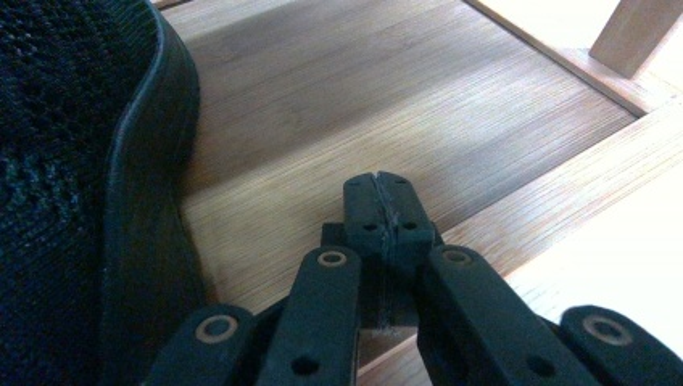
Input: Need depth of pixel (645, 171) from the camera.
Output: 11.4 cm
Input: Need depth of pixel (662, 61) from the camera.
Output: 15.2 cm
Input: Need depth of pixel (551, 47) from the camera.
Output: 14.9 cm
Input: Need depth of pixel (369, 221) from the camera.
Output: 7.9 cm
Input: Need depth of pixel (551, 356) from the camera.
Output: 4.8 cm
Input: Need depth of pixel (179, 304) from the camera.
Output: 8.0 cm
